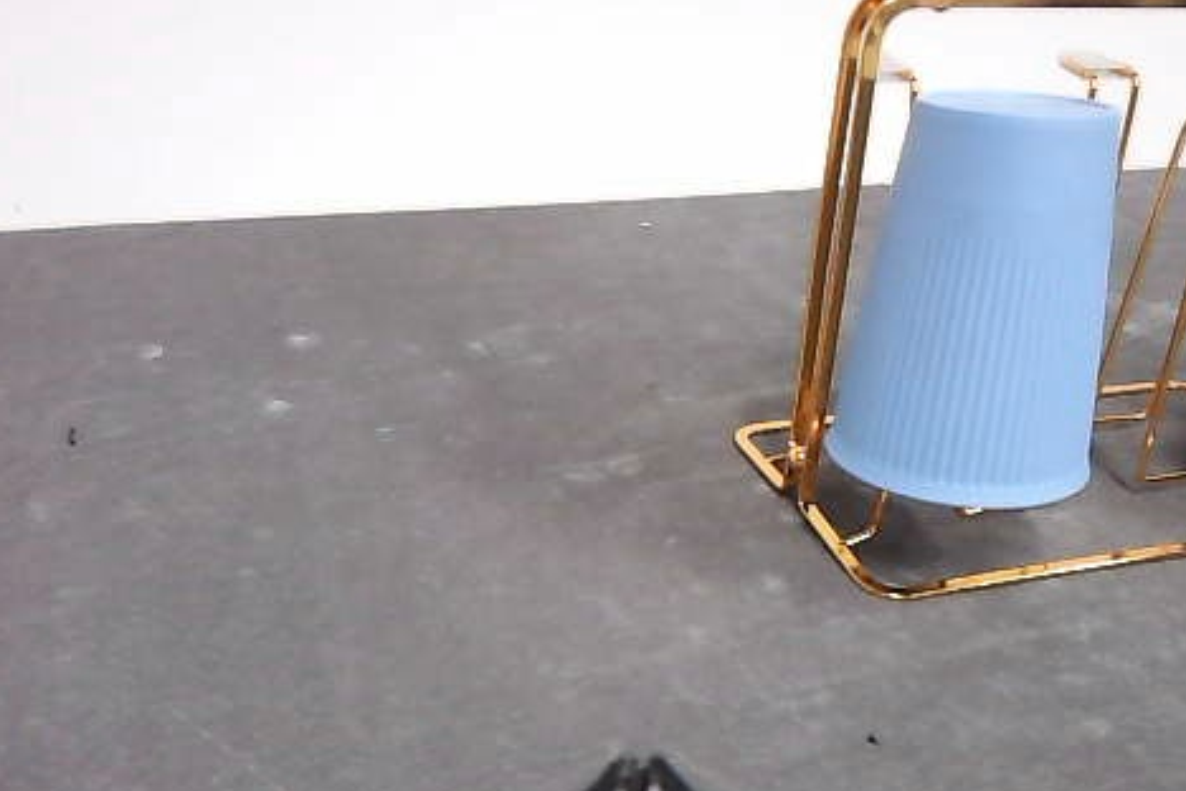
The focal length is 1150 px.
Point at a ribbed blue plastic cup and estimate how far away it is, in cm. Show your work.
Position in the image: (964, 399)
Edge pixels: (867, 287), (1104, 310)
Apparent size = √((1104 − 867)² + (310 − 287)²) = 238 px
Physical size ≈ 6.6 cm
Depth = focal length × physical size ÷ apparent size = 1150 × 6.6 ÷ 238 = 31.9 cm
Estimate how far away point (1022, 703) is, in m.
0.33
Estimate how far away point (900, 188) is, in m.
0.33
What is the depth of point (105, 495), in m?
0.40
